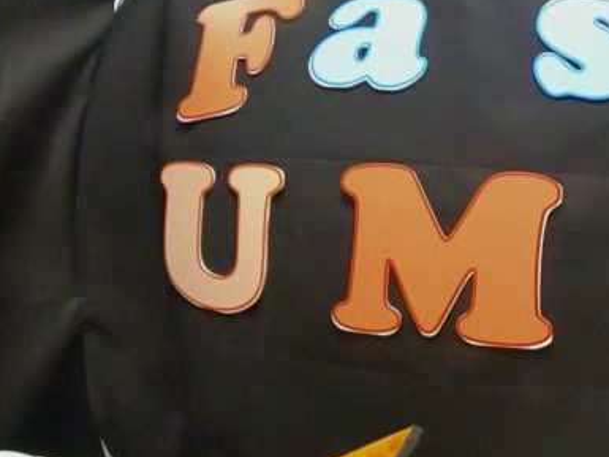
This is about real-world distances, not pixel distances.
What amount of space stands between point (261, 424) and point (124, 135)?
694mm

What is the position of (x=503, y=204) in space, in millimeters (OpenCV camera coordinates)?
(316, -43, 761)

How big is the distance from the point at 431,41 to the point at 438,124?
18.4 centimetres

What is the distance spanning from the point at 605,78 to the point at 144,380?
1129 millimetres

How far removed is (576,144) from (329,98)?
450mm

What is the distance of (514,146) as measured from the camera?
2.516 feet

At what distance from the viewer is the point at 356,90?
0.888 m

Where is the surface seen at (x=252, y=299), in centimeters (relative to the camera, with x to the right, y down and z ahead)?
(-10.3, 14.4, 93.3)

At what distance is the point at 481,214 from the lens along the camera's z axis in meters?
0.774

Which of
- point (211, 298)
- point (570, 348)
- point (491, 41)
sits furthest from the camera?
point (211, 298)

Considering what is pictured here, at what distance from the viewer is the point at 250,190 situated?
944 millimetres

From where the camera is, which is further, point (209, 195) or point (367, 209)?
point (209, 195)

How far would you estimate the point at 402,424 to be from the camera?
809 millimetres

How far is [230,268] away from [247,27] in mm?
542

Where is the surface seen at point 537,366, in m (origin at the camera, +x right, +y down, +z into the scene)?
(0.353, 0.257, 0.721)

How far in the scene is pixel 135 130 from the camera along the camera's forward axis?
104.2cm

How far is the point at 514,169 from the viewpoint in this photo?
76.3 centimetres

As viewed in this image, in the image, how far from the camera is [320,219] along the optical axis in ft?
2.911

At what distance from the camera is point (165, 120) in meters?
1.048

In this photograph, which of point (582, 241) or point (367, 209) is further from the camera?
point (367, 209)

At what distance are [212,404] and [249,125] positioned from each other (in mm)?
603

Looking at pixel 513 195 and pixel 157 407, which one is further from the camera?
pixel 157 407

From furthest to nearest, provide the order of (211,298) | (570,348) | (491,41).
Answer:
(211,298) > (491,41) > (570,348)
